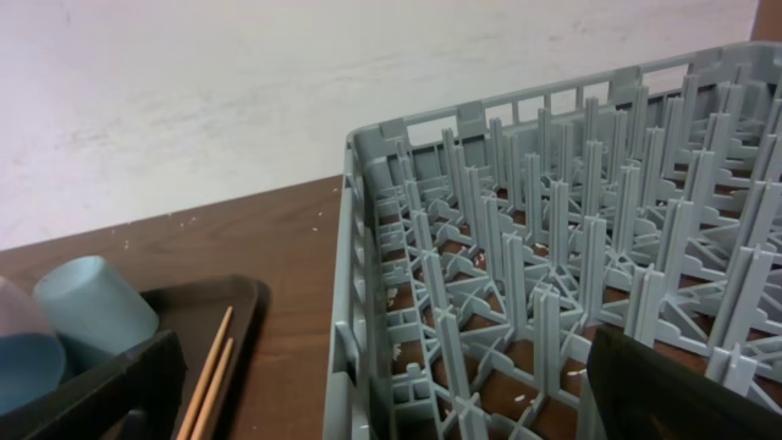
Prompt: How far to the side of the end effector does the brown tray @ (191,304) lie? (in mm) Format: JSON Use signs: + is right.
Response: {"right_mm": -204}

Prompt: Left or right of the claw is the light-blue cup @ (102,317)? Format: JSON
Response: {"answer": "left"}

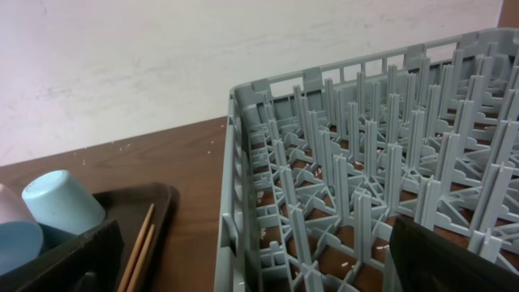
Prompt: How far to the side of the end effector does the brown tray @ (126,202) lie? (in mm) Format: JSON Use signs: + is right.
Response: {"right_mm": -204}

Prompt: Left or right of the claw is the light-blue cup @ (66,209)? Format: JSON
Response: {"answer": "left"}

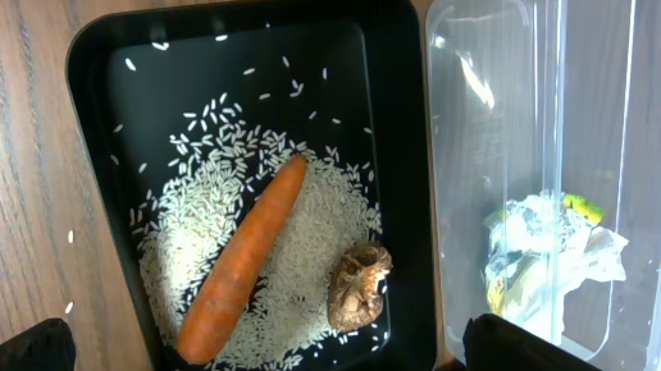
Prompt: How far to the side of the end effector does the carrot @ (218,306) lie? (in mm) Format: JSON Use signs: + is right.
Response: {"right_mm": -29}

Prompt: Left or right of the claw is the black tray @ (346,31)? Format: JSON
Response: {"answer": "right"}

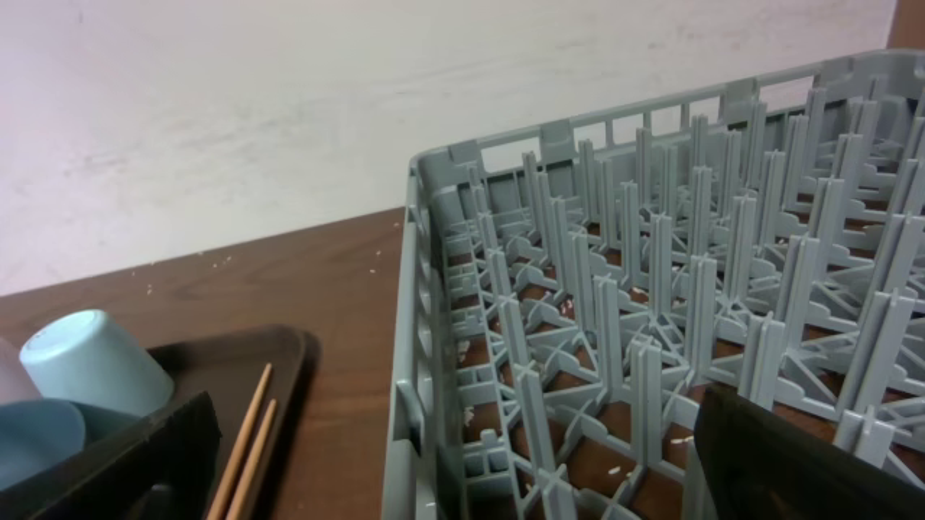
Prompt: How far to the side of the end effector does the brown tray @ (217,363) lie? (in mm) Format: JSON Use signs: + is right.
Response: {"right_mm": -211}

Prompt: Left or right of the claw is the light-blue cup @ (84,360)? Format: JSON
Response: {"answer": "left"}

